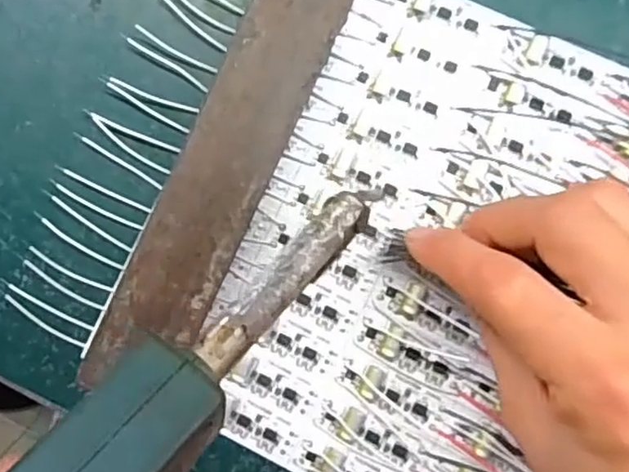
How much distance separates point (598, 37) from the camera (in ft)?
0.908

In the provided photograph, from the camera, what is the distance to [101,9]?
24.8cm

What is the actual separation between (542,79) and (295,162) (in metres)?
0.099

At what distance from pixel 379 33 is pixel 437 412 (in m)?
0.150

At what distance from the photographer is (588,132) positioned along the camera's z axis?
10.74 inches

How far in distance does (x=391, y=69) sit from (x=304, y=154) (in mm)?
48

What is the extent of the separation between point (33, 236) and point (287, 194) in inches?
4.18

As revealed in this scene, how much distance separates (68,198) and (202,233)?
2.29 inches

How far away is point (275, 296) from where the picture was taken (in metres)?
0.195

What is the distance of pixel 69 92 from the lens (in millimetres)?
248

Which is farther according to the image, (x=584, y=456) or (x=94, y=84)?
(x=94, y=84)

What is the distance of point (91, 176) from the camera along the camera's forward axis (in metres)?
0.250

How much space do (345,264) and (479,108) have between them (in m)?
0.080

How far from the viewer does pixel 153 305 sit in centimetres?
24.0

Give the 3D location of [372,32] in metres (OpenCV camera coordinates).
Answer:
(0.022, -0.082, 0.262)

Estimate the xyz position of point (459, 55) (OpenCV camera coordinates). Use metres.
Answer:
(0.055, -0.072, 0.266)

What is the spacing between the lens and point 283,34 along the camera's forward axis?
0.236m

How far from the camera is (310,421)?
27.2 cm

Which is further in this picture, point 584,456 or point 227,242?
point 227,242

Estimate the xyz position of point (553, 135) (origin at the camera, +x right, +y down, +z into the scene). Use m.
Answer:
(0.088, -0.040, 0.272)
